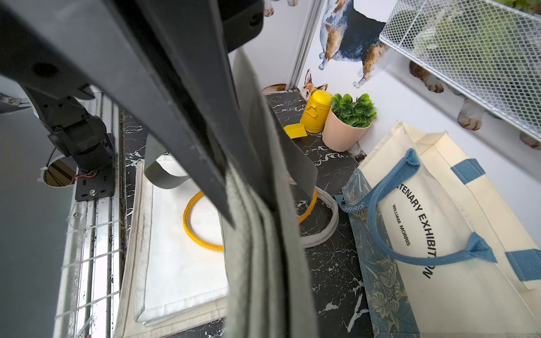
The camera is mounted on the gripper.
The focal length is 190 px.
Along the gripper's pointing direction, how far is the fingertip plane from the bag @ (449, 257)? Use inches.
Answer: approximately 5.2 inches
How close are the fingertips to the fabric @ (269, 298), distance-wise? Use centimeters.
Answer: approximately 5.0 centimeters
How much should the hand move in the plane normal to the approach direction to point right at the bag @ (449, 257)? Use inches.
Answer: 10.6 inches to the right; 5.4 inches down
